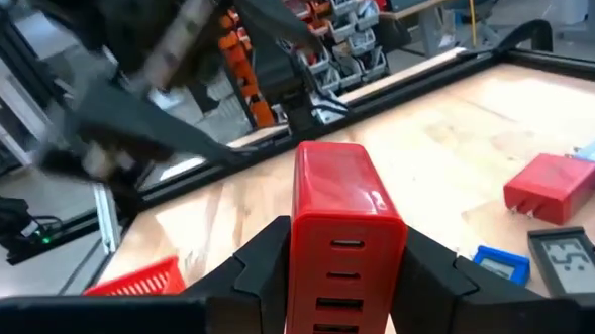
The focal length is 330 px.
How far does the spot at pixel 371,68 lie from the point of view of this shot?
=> 214.0 cm
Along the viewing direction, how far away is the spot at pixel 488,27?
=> 305.3 cm
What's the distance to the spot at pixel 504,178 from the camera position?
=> 32.5 cm
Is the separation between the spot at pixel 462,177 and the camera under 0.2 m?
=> nope
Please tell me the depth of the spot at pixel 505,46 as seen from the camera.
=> 55.5 cm
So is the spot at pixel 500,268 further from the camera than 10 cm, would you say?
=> yep
